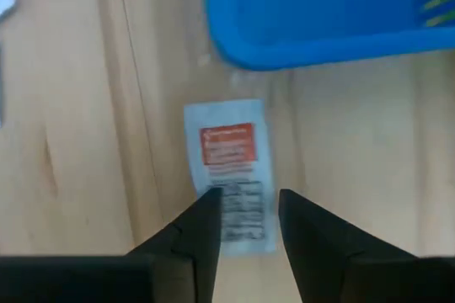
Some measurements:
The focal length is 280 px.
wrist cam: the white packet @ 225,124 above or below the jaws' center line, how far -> Up by 3 centimeters.
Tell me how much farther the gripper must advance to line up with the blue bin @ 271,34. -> 2 centimeters.
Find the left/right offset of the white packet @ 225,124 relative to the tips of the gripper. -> Left by 1 centimeter.
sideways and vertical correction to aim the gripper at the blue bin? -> Right by 1 centimeter, then up by 6 centimeters.
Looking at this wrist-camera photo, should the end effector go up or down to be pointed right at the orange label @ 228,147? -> Up.
